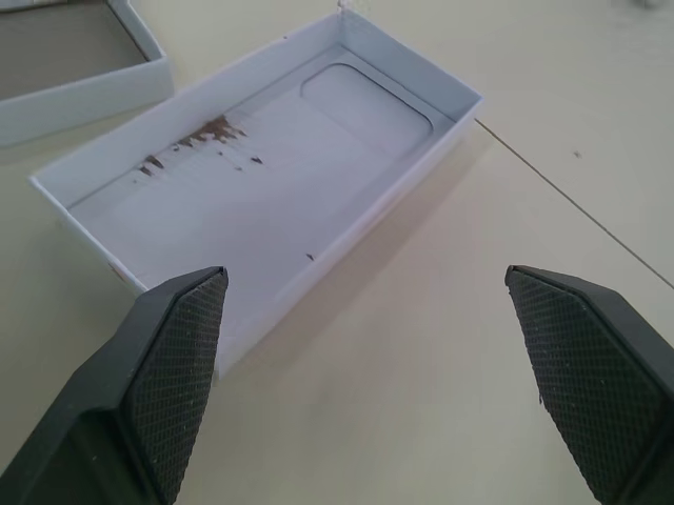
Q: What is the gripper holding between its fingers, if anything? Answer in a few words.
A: nothing, it is open
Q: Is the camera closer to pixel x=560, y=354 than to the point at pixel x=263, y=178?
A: yes
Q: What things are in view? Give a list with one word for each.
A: boxes, gripper, surface
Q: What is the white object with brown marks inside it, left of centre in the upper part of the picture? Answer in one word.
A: box
